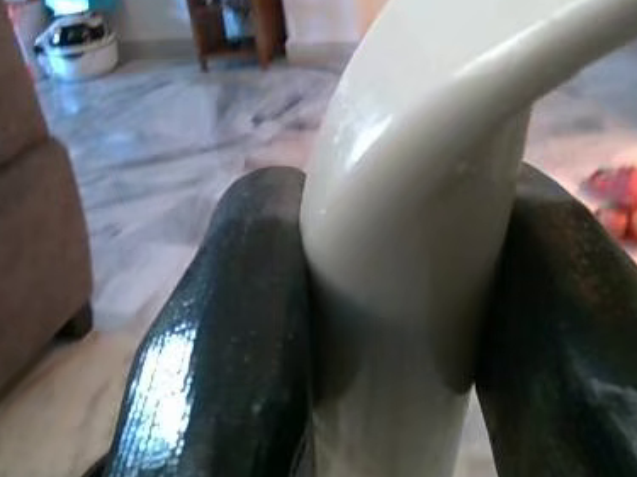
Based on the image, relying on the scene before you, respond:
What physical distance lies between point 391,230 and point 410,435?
0.04 m

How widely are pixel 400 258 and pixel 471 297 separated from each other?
11 millimetres

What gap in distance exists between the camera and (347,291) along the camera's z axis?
70 mm

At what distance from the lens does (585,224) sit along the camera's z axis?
7.4 cm

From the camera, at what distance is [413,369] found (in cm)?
7.9

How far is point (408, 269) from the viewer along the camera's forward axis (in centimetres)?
6.7

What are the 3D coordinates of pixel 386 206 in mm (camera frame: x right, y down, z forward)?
(6, -3, 62)

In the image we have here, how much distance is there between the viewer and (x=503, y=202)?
0.07m

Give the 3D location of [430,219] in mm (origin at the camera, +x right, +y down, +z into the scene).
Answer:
(10, -2, 63)

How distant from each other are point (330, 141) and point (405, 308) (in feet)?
0.06

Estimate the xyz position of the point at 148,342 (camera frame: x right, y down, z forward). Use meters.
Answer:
(-0.016, 0.010, 0.065)

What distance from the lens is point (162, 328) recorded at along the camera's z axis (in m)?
0.07

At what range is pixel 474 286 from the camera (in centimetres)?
7.1

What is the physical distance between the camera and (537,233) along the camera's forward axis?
72mm

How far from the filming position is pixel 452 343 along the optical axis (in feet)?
0.25

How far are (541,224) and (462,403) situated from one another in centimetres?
3.2
